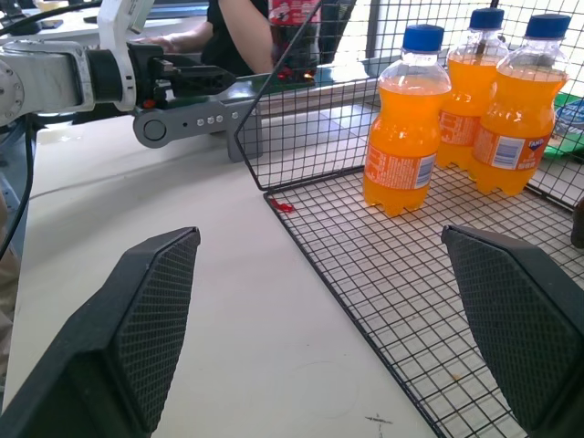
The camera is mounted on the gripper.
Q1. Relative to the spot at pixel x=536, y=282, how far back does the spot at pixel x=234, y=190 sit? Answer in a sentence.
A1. The spot at pixel x=234, y=190 is 331 mm farther back.

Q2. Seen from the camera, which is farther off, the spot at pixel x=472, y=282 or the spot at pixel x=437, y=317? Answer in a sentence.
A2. I think the spot at pixel x=437, y=317.

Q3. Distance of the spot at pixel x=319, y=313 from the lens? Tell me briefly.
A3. Around 261 mm.

